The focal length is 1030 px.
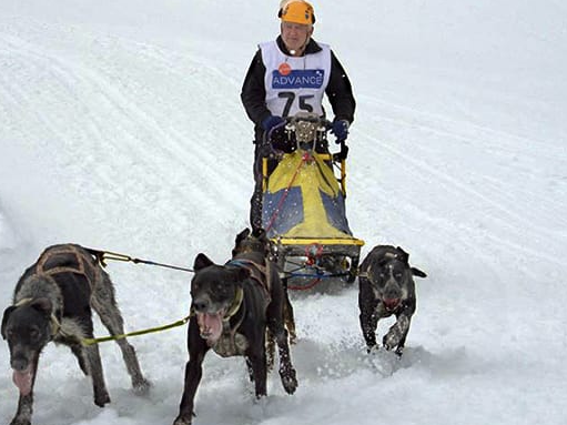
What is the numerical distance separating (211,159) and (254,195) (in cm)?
383

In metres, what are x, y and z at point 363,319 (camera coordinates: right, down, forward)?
(0.45, 0.61, 5.90)

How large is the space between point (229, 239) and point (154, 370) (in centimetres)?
304

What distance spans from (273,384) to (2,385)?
144 centimetres

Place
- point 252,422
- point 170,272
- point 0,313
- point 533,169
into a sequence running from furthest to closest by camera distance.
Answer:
point 533,169
point 170,272
point 0,313
point 252,422

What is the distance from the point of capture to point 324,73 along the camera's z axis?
7517mm

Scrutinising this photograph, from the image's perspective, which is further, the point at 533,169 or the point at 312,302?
the point at 533,169

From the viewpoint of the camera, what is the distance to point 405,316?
18.9ft

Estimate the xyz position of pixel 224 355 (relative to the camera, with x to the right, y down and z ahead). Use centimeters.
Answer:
(-29, 71, 510)

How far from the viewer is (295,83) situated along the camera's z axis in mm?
7534

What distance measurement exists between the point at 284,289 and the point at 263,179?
1.35 meters

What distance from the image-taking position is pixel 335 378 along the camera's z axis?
562cm

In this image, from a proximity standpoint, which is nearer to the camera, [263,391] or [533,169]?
[263,391]

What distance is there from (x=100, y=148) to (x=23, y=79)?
412 cm

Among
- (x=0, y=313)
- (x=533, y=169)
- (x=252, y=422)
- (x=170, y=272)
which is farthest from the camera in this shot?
(x=533, y=169)

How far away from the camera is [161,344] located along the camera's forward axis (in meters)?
6.27

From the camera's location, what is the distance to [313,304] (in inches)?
277

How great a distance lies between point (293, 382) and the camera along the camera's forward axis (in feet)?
17.4

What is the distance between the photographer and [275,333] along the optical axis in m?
5.45

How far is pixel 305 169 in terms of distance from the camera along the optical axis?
7266 millimetres

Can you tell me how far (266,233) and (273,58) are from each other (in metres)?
1.31

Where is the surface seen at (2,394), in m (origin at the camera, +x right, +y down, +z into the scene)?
(-1.45, 0.94, 5.23)

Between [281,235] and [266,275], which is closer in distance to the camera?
[266,275]
